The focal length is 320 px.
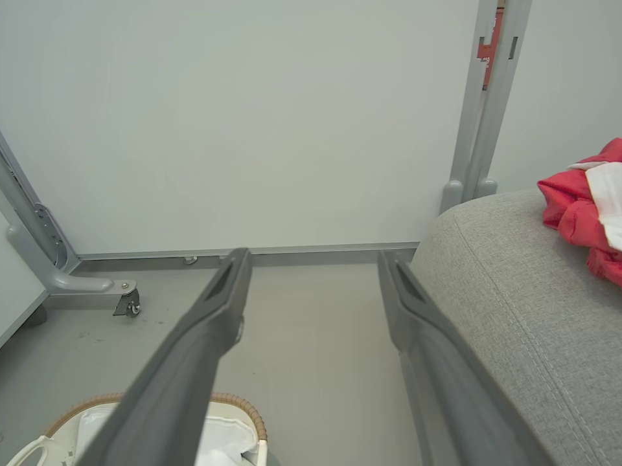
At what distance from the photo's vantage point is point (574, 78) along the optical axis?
0.556 m

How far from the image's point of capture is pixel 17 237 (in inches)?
24.59

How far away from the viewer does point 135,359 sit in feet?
2.104

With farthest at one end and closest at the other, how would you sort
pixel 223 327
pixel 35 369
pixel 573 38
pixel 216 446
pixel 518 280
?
pixel 35 369 > pixel 573 38 > pixel 216 446 > pixel 518 280 > pixel 223 327

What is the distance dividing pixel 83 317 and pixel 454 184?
2.982 feet

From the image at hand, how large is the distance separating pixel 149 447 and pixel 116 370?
28.31 inches

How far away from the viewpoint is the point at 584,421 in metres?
0.199

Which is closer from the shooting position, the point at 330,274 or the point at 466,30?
the point at 466,30

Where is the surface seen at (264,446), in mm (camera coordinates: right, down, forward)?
(-52, 239, 349)

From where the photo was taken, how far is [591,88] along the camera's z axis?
56.2 cm

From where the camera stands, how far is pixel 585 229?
0.846 feet

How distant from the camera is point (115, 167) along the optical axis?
0.679 m

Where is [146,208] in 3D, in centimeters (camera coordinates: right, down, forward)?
(-39.1, -5.9, 73.8)

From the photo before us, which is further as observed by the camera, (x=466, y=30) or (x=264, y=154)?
(x=264, y=154)

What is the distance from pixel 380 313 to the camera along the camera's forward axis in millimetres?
693

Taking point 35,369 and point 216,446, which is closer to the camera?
point 216,446

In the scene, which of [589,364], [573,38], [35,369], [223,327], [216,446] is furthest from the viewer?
[35,369]

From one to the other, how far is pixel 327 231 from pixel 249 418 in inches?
17.72

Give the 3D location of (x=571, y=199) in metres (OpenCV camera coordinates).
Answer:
(0.248, -0.032, 0.301)

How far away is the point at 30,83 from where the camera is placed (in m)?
0.580

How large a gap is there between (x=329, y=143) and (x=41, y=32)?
56.0cm

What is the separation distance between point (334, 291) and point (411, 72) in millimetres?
484

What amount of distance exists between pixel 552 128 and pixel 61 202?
1080 mm
